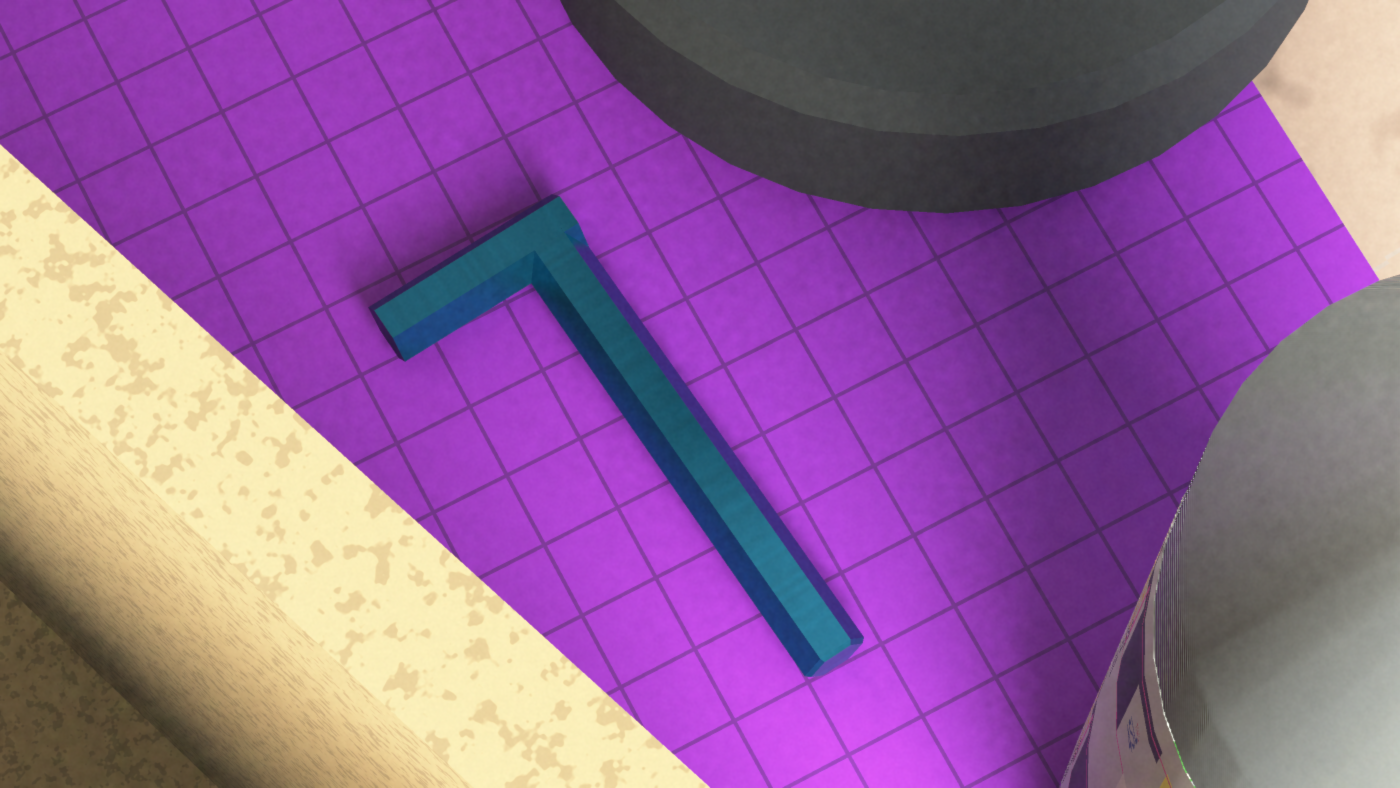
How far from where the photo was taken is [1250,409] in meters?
0.301

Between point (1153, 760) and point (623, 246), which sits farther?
point (623, 246)

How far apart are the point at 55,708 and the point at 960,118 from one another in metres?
0.141

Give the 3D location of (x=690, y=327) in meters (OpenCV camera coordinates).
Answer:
(-0.001, -0.009, 0.459)

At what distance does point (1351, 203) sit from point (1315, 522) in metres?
0.190

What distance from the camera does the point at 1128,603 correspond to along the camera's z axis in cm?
44.6

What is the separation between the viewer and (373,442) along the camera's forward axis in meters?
0.454

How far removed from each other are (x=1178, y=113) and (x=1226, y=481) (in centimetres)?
16.0

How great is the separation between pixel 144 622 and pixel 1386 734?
0.115 metres

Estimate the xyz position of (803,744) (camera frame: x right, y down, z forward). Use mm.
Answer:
(14, 46, 440)

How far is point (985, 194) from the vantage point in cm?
45.5

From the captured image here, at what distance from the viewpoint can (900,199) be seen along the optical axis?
0.457m

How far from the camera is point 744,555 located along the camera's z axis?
1.446ft

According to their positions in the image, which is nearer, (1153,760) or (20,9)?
(1153,760)

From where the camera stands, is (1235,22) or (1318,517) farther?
(1235,22)

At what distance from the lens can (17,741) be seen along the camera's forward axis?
0.439m

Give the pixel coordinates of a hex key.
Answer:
[644,402]

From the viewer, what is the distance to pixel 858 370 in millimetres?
457
